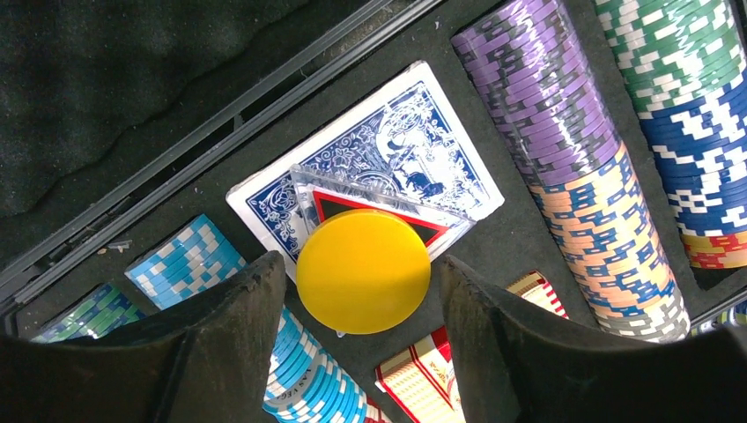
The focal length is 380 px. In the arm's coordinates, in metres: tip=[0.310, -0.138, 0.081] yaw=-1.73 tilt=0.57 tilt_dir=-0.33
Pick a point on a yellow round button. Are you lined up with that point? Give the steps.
Yellow round button: at (364, 260)
Spot straight below the gripper: (360, 260)
Offset right in the image ≈ 0.000 m
Offset up in the image ≈ 0.005 m
Image right, in the arm's axes = (cos(yaw), sin(yaw)) = (cos(-1.73), sin(-1.73)) = (-0.159, -0.987)
Image up, in the arm's axes = (-sin(yaw), cos(yaw)) = (0.987, -0.159)
Move = offset right × image right + offset up × image up = 0.000 × (-0.159, -0.987) + 0.005 × (0.987, -0.159) = (0.005, -0.001) m
Goal = tip + move = (0.310, -0.138) + (0.005, -0.001) = (0.315, -0.139) m
Length of the move = √(0.005² + (-0.001)²) = 0.005 m
Lined up (within 0.02 m)? 0.005 < 0.02, so yes
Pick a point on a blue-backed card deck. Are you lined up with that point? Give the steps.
Blue-backed card deck: at (395, 145)
Spot straight below the gripper: (360, 260)
Offset right in the image ≈ 0.013 m
Offset up in the image ≈ 0.044 m
Image right, in the arm's axes = (cos(yaw), sin(yaw)) = (cos(-1.73), sin(-1.73)) = (-0.159, -0.987)
Image up, in the arm's axes = (-sin(yaw), cos(yaw)) = (0.987, -0.159)
Move = offset right × image right + offset up × image up = 0.013 × (-0.159, -0.987) + 0.044 × (0.987, -0.159) = (0.041, -0.020) m
Goal = tip + move = (0.310, -0.138) + (0.041, -0.020) = (0.351, -0.158) m
Length of the move = √(0.041² + (-0.020)²) = 0.046 m
Lined up (within 0.02 m)? 0.046 ≥ 0.02, so no
